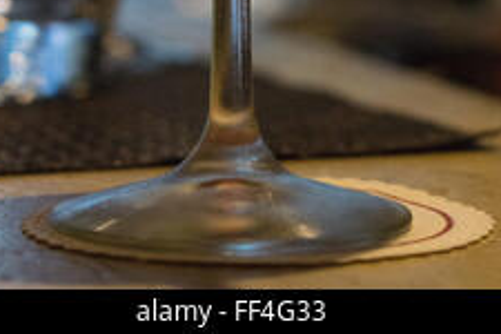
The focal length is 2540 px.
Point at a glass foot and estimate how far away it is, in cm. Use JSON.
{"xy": [232, 221], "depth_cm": 52.2}
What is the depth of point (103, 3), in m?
0.75
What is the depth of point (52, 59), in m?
0.74
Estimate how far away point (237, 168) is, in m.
0.55
